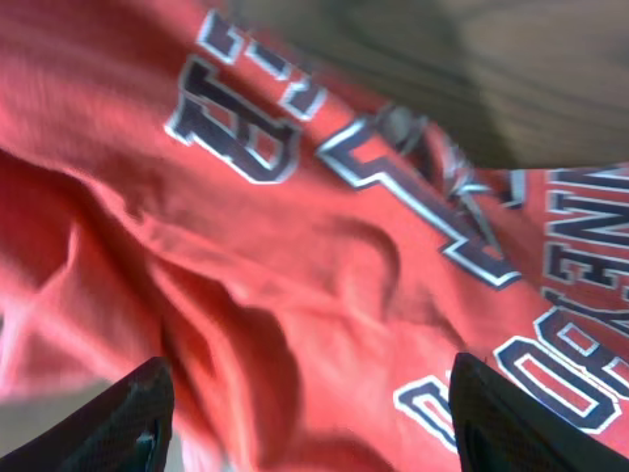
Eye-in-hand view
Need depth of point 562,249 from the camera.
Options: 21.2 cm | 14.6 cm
21.2 cm
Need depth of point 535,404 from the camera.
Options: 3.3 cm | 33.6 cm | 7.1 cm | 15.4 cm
7.1 cm
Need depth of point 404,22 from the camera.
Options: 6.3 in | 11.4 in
11.4 in
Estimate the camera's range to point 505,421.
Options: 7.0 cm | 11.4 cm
7.0 cm
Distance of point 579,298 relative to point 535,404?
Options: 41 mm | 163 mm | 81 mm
163 mm
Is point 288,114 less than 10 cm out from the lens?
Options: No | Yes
No
